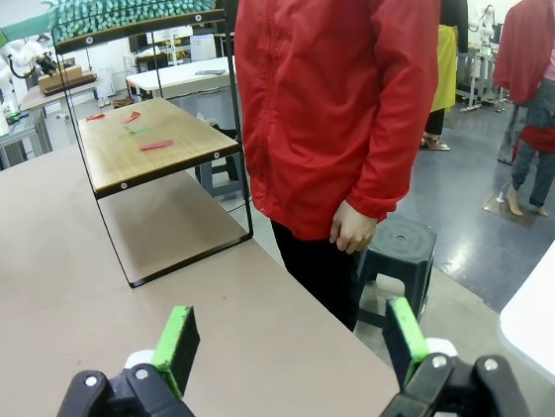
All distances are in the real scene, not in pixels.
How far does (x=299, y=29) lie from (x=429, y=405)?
557 millimetres

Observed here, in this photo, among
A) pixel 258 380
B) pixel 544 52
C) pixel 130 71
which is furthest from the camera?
pixel 130 71

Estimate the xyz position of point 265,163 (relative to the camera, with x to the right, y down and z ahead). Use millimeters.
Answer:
(-24, -91, 728)

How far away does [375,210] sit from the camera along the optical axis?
0.579 metres

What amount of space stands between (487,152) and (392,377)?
322.4cm

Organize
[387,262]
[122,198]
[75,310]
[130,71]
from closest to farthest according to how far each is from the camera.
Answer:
[75,310] → [122,198] → [387,262] → [130,71]

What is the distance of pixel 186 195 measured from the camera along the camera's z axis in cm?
70.7

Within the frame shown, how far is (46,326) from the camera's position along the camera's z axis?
41.2cm

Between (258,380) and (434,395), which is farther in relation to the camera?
(258,380)

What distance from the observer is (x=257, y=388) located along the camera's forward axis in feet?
1.130

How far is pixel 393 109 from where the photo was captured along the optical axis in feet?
1.684

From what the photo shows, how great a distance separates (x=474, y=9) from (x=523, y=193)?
312.3cm

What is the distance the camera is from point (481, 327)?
53.01 inches

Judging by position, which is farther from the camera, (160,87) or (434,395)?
(160,87)

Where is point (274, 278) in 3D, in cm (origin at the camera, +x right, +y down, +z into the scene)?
(-0.4, 9.8, 48.9)

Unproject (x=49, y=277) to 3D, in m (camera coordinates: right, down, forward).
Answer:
(-0.376, 0.115, 0.499)

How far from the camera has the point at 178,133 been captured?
0.539 meters

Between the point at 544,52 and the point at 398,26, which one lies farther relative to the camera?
the point at 544,52

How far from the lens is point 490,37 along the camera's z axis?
3.780m

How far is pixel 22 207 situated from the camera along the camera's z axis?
70.7cm

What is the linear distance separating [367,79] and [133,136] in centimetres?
39.4

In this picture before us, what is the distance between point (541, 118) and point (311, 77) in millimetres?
1910

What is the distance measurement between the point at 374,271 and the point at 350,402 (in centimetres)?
97.2
